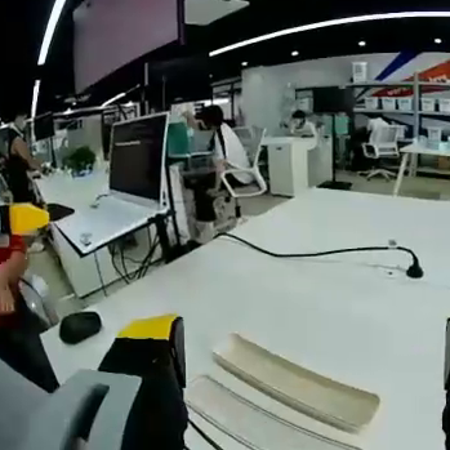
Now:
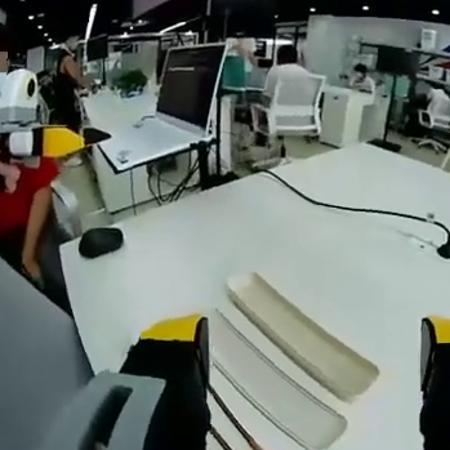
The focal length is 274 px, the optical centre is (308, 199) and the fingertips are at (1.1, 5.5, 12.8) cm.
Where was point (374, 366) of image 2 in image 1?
[373, 395]
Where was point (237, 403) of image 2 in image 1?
out of view
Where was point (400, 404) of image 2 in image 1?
[411, 422]
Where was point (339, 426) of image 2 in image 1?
out of view
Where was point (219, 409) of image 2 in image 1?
out of view
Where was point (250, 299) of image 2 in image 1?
[238, 361]
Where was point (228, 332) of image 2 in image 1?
[224, 395]
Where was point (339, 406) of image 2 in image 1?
[351, 439]
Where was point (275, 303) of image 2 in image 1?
[262, 359]
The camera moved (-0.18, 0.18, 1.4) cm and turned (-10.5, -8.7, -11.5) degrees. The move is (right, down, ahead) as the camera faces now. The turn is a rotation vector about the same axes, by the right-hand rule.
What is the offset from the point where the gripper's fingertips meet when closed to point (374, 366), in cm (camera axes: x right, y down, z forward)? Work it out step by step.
Match in image 1: (373, 395)
Lens distortion: too large to triangulate
Estimated depth ≈ 26.8 cm
Right of the camera ≈ 7.6 cm
Down from the camera ≈ 19.4 cm
From the fingertips = (right, down, depth) − fingertips = (7.6, 19.4, 26.8) − (1.1, 5.5, 12.8) = (6.5, 13.9, 14.0) cm
Between the fingers? no
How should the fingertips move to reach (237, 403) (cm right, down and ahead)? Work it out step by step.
Match in image 1: out of view, so can't triangulate
Estimated depth ≈ 22.9 cm
Right of the camera ≈ -7.8 cm
Down from the camera ≈ 22.2 cm
From the fingertips = (right, down, depth) − fingertips = (-7.8, 22.2, 22.9) − (1.1, 5.5, 12.8) = (-8.9, 16.7, 10.1) cm
Between the fingers? no
